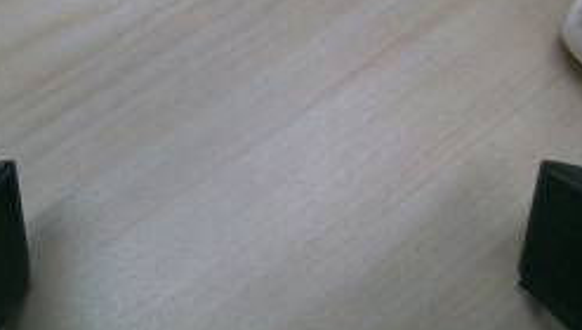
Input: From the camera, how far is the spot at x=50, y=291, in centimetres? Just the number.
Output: 10.0
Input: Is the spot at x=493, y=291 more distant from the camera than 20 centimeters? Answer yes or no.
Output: No.
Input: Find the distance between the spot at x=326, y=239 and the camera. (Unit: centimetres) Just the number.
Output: 11.2
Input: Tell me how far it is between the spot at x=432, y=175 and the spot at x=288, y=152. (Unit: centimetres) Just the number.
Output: 3.3
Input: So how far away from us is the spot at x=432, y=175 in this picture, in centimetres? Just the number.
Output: 12.1
